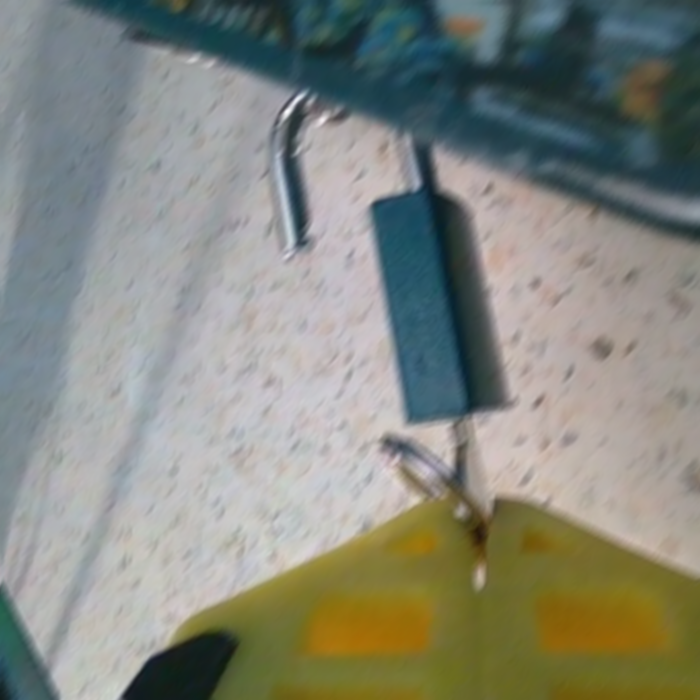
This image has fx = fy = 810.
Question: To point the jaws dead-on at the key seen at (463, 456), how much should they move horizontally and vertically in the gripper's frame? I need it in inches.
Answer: 0.1 inches left and 0.4 inches up, roughly.

